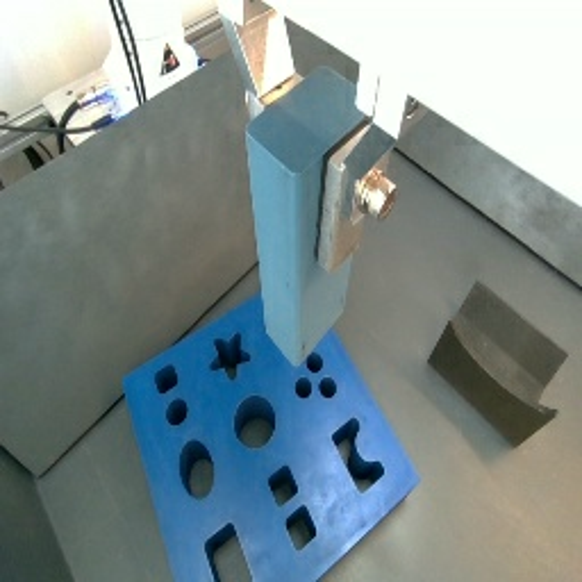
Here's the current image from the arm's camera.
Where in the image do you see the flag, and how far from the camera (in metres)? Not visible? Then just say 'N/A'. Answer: N/A
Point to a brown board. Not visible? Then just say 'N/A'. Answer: N/A
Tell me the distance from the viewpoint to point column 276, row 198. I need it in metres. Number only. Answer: 0.127
